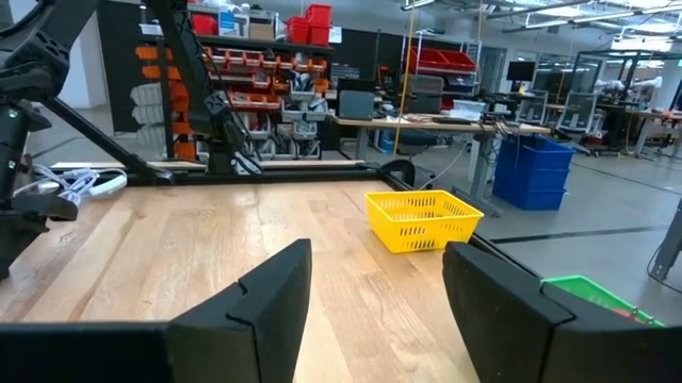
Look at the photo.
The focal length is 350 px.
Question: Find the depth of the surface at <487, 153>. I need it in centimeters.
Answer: Approximately 308.3 cm.

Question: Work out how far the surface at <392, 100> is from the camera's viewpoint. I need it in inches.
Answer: Somewhere near 122.9 in.

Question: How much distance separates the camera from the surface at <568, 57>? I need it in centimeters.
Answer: Roughly 492.2 cm.

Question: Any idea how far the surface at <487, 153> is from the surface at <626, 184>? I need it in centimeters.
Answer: Close to 239.3 cm.

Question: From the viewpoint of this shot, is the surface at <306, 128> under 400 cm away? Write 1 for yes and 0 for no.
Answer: 1

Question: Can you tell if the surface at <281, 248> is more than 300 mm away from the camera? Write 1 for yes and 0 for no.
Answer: 1

